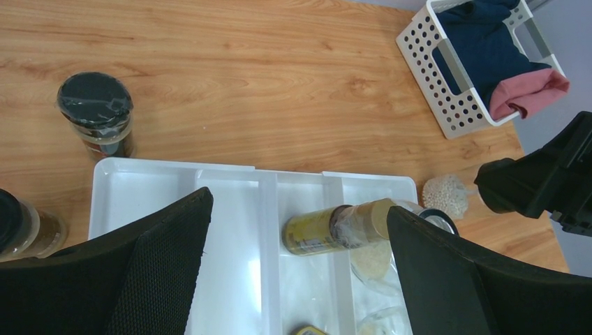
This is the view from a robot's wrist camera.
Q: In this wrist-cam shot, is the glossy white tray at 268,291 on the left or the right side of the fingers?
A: left
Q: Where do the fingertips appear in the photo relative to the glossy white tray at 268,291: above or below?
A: above
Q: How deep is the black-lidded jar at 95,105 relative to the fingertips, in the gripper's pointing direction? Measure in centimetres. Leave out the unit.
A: 7.2
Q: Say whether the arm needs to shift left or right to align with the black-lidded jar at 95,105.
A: left
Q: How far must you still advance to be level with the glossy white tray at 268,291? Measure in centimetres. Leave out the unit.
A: 2.1
